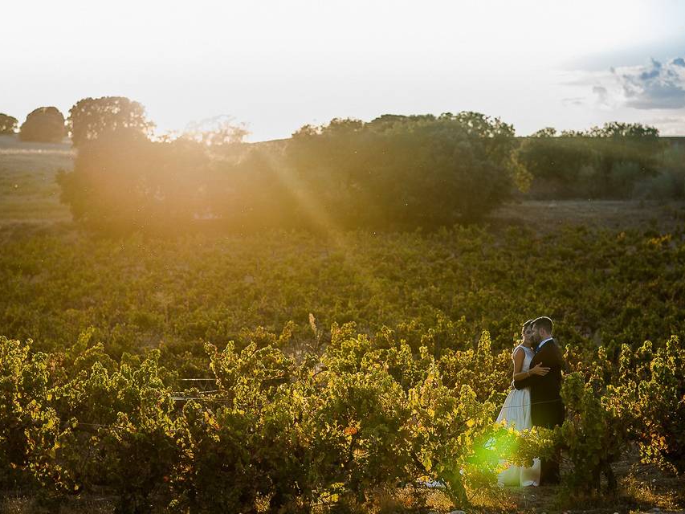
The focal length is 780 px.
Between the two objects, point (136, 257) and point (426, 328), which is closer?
point (426, 328)

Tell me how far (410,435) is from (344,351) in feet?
16.4

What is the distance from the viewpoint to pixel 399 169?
4031cm

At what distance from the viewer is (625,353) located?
34.0 feet

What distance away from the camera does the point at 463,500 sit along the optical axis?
758 cm

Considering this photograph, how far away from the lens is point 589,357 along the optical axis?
50.7 feet

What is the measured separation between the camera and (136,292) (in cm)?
2548

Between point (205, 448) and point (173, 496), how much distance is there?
57cm

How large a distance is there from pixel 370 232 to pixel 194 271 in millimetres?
11923

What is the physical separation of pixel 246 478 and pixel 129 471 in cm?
120

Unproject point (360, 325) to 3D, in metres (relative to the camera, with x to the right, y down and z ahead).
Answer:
(0.47, 1.82, 20.73)

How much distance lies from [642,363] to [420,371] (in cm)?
364

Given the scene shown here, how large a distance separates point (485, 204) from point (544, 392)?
32.6m

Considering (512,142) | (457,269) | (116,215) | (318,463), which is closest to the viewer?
(318,463)

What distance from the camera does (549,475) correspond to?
9.08 metres

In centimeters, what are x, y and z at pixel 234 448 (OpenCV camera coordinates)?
(-105, 186, 756)

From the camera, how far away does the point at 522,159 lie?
65664 millimetres

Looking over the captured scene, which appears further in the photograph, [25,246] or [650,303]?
[25,246]

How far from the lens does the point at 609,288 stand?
83.4 feet

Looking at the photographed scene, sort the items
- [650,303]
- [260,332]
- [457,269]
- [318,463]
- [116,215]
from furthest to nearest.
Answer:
[116,215], [457,269], [650,303], [260,332], [318,463]

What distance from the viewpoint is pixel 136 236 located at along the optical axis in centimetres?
3595

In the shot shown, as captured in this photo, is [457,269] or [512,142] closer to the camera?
[457,269]

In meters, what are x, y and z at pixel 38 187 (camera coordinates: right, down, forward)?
(-21.21, -4.84, 54.41)
